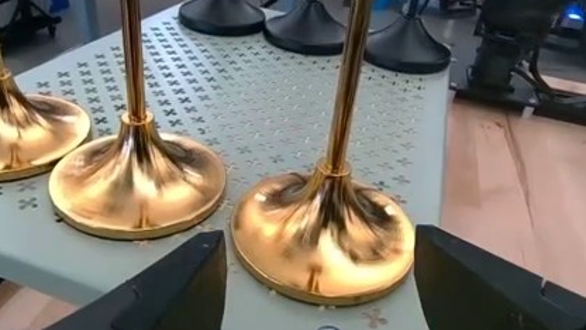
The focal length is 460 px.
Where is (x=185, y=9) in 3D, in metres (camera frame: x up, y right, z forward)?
(0.119, -0.083, 0.349)

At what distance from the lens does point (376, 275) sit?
0.15m

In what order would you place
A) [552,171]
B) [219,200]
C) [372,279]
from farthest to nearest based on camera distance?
[552,171] → [219,200] → [372,279]

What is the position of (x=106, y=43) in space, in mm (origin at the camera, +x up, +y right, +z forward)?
(81, -124, 299)

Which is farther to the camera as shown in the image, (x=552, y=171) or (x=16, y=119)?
(x=552, y=171)

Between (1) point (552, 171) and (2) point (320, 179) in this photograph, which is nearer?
(2) point (320, 179)

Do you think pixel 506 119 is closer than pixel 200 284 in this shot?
No

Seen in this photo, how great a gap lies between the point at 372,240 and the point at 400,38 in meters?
0.21

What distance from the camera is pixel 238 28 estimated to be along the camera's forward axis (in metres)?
0.34

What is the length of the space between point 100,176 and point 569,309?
0.485 ft

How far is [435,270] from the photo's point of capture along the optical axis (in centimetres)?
9.4

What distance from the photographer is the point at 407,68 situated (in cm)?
31.2

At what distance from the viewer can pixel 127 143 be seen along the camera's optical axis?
0.16m

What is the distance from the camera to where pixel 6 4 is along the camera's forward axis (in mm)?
2497

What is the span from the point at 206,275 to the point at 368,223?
84 mm

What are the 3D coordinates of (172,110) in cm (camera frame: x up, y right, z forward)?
(2.8, -6.3, 23.8)

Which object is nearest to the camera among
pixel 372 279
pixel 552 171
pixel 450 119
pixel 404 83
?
pixel 372 279

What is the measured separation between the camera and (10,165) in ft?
0.56

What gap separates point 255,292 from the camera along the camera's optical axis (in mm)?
142

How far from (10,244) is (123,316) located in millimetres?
108

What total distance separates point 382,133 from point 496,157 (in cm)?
36.0

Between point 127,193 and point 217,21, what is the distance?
211mm

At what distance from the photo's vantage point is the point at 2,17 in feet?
8.13
